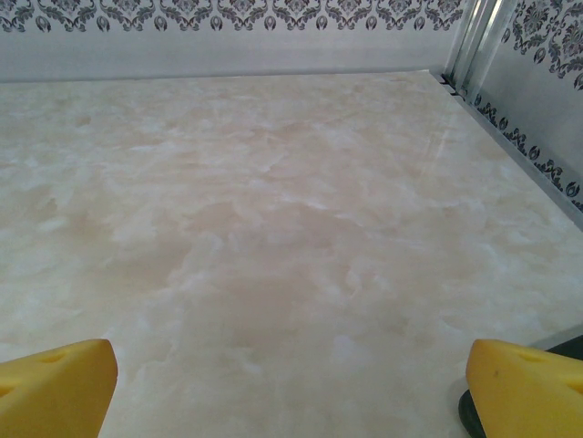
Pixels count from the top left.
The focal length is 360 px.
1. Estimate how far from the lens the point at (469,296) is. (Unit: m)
0.208 m
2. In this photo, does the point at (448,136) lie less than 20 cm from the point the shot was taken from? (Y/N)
N
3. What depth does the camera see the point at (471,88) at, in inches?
17.9 in
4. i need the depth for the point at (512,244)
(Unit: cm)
23.8 cm
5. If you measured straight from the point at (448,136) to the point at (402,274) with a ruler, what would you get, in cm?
17.6 cm
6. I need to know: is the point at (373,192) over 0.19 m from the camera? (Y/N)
Y
